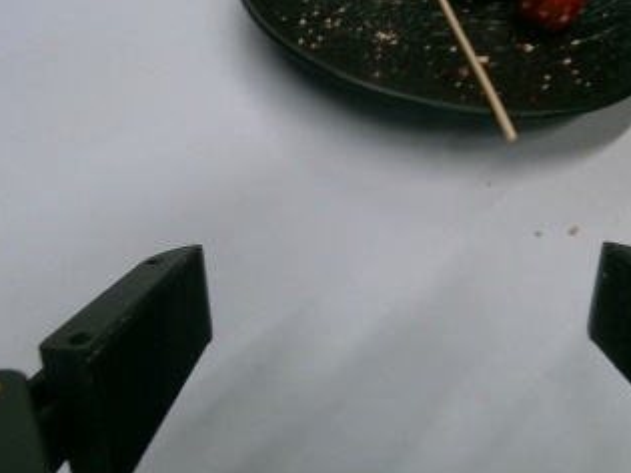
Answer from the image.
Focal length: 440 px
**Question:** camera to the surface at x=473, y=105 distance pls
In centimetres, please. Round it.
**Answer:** 15

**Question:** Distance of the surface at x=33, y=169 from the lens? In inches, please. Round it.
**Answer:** 6

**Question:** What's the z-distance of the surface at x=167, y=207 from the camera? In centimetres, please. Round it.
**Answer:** 15

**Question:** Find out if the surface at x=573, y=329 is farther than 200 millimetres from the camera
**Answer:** no

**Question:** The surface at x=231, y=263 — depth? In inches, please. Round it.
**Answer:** 6

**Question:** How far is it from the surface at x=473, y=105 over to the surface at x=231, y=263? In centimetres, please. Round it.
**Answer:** 10

